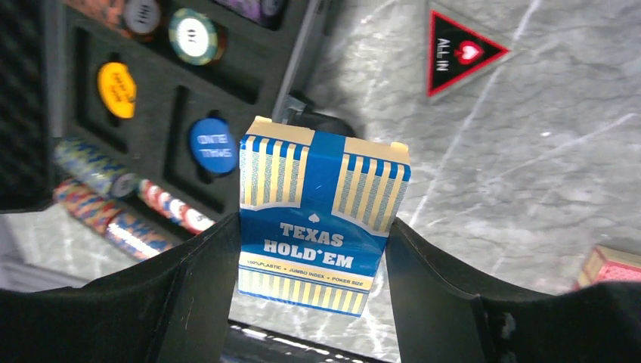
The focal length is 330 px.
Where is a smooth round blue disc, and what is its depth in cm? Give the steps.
Location: (212, 143)
Edges: (200, 120), (227, 172)
Apparent span = √((227 - 200)² + (172 - 120)²) = 59 px
Real span ≈ 4.9 cm
Distance = focal length × real span / apparent span = 330 × 4.9 / 59 = 27.4 cm
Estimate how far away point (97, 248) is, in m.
0.463
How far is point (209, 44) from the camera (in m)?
0.239
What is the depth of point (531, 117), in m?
0.221
